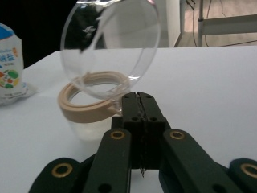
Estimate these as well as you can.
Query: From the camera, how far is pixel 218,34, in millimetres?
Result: Approximately 1576 millimetres.
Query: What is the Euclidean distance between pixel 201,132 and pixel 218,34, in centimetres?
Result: Approximately 162.9 centimetres.
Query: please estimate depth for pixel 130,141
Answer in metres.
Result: Approximately 0.069 metres.
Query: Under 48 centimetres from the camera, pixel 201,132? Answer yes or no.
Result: Yes.
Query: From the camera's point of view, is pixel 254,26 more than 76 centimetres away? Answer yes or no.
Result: Yes.
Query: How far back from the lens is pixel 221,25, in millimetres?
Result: Approximately 1524 millimetres.
